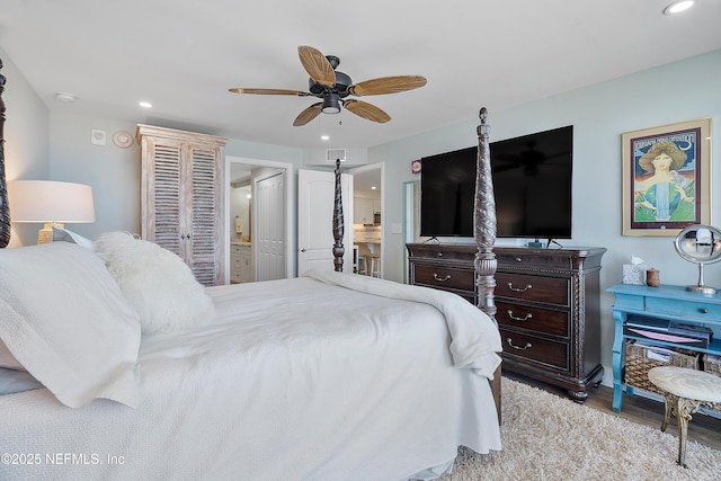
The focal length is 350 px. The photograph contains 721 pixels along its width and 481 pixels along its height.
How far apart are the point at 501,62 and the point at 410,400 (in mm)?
2356

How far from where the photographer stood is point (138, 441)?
917 millimetres

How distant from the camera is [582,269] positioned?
7.95 feet

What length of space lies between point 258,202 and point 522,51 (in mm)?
4631

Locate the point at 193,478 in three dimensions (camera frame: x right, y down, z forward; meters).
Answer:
(-0.48, 0.69, 1.00)

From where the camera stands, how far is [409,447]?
1.45 m

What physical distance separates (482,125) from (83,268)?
1.91 meters

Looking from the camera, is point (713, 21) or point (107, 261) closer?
point (107, 261)

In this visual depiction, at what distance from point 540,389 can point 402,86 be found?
2404 millimetres

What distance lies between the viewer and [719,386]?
1.70 meters

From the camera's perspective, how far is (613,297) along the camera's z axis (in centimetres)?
276

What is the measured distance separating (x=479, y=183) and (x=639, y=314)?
1653mm

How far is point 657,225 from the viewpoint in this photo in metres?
2.52

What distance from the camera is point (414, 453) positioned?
1.46 metres

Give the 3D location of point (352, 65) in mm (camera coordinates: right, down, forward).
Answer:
(-62, -1284, 2537)

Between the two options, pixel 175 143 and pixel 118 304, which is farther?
pixel 175 143

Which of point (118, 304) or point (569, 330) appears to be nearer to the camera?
point (118, 304)

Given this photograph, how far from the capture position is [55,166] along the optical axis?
3508mm

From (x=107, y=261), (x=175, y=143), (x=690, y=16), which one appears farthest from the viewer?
(x=175, y=143)

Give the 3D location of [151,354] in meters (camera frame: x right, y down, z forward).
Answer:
(-0.66, 0.36, 1.09)

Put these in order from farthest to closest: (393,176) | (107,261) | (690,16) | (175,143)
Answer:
(393,176), (175,143), (690,16), (107,261)

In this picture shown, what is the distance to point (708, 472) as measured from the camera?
5.41 ft

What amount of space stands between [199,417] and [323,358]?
42 centimetres
